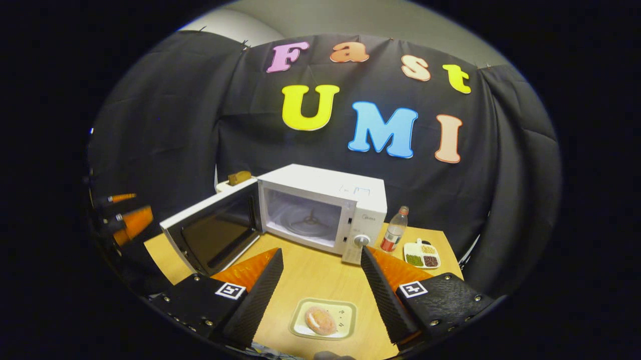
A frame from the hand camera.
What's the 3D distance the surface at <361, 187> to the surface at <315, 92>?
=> Measured in 3D, the distance from the surface at <361, 187> to the surface at <315, 92> is 0.643m.
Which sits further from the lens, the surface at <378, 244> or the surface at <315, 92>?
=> Of the surface at <315, 92> and the surface at <378, 244>, the more remote from the camera is the surface at <315, 92>.
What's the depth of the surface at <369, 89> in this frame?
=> From the lens, the surface at <369, 89> is about 0.672m away.
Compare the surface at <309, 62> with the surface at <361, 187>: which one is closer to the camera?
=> Comparing the surface at <309, 62> and the surface at <361, 187>, the smaller distance from the camera belongs to the surface at <361, 187>.
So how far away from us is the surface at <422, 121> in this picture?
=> Seen from the camera, the surface at <422, 121> lies at a depth of 0.642m.
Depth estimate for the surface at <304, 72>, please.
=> The surface at <304, 72> is at a depth of 0.722m.
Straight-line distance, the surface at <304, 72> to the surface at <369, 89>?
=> The surface at <369, 89> lies at a distance from the surface at <304, 72> of about 0.398m.
